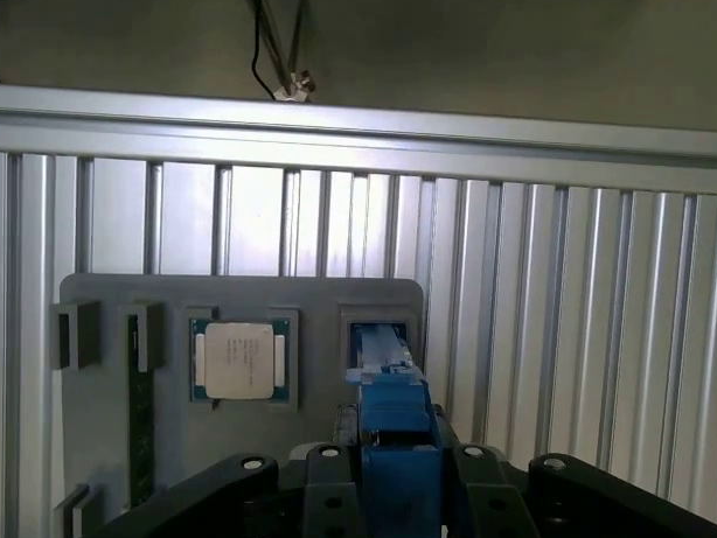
[request] For this image, is the blue bracket @ [395, 419] less than 7 centimetres away from the camera? True or false?
[reply] False.
[request] how far away is the spot at pixel [556, 226] from the camera in this shot
[reply] About 27.8 centimetres.
[request] Quick sanity check: the spot at pixel [206, 112] more than 10 centimetres out from the camera? True or false?
[reply] True.
[request] Distance from the blue bracket @ [395, 419] to the spot at pixel [98, 67]?
[reply] About 122.8 centimetres.
[request] Find the depth of the spot at pixel [157, 117].
[reply] About 26.1 centimetres.
[request] Where along the depth axis is the spot at pixel [23, 175], counting from the camera?
[reply] About 26.0 centimetres.
[request] At what distance from the camera does the spot at pixel [677, 341] appear?
[reply] About 28.4 centimetres.
